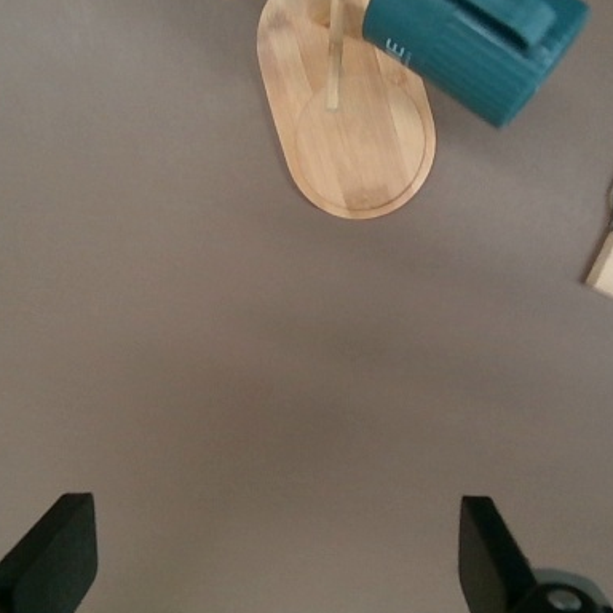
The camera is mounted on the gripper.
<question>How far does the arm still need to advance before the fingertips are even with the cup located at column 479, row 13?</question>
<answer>About 17.1 cm.</answer>
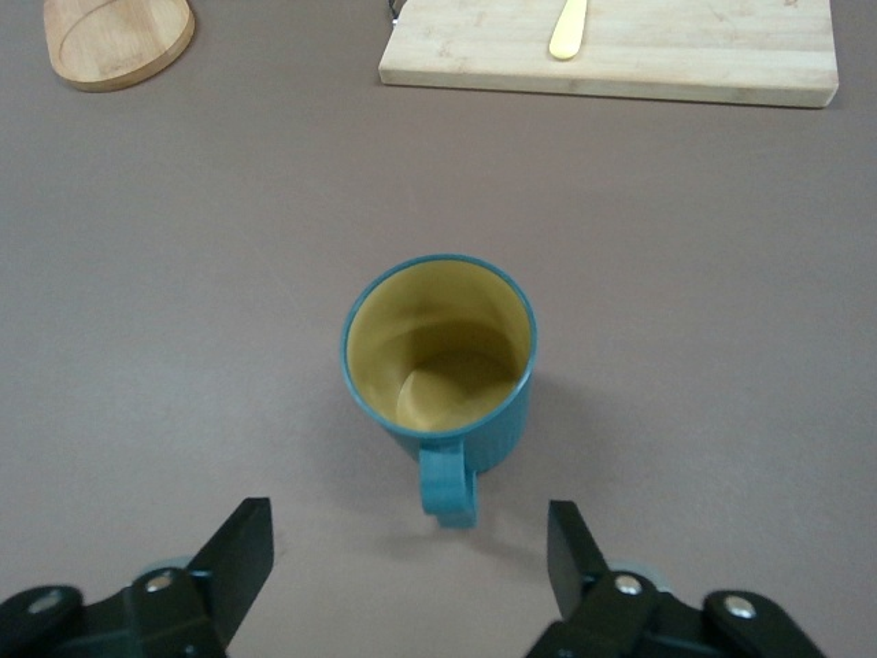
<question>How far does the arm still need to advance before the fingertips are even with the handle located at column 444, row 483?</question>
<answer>About 4.4 cm.</answer>
